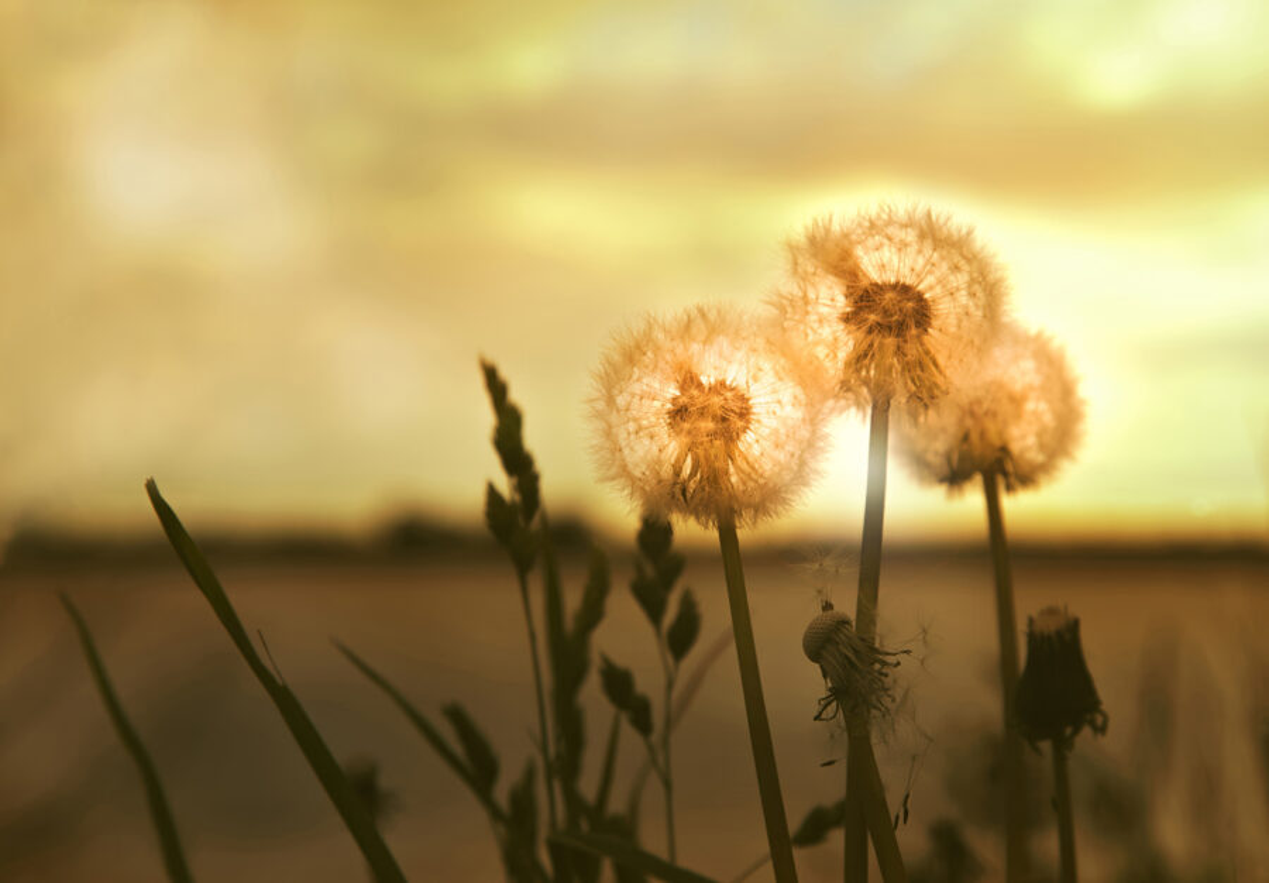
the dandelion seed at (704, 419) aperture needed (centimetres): 5
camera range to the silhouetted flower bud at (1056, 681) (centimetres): 30
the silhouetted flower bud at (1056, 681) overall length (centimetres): 3
